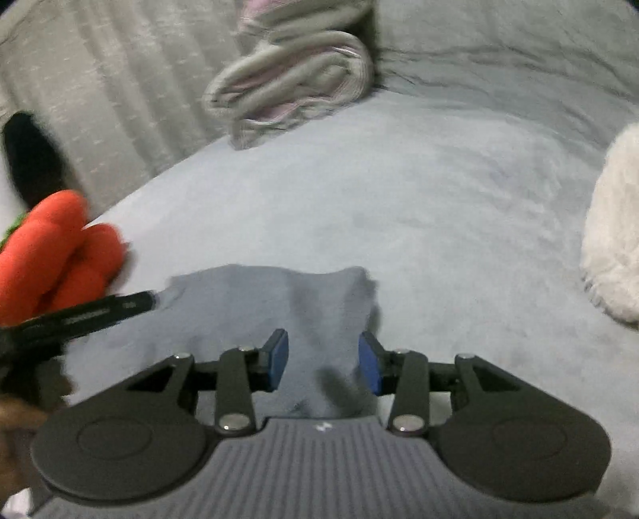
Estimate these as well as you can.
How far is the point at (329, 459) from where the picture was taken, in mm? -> Its depth is about 46 mm.
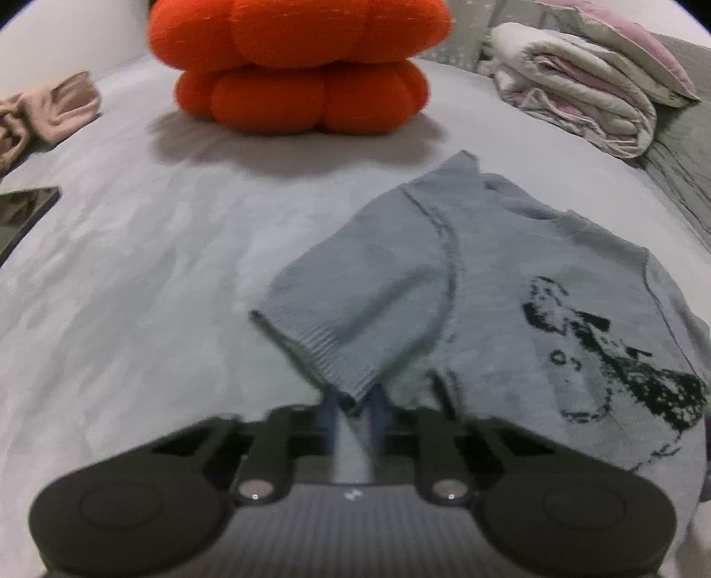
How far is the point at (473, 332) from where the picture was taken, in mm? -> Its depth is about 174 mm.
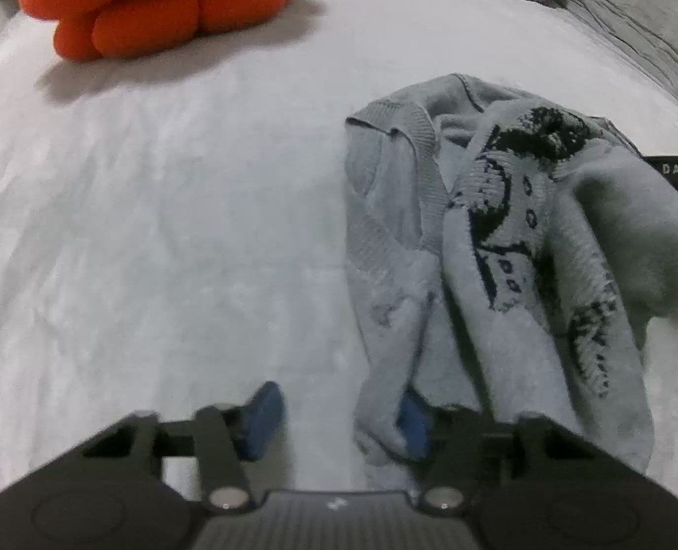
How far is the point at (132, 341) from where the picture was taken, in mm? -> Its depth is about 159 mm.
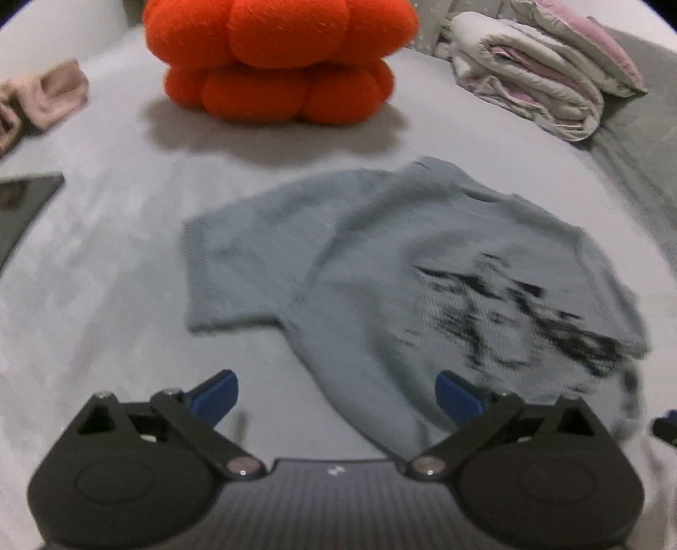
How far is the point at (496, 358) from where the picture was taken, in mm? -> Its depth is about 218 mm.
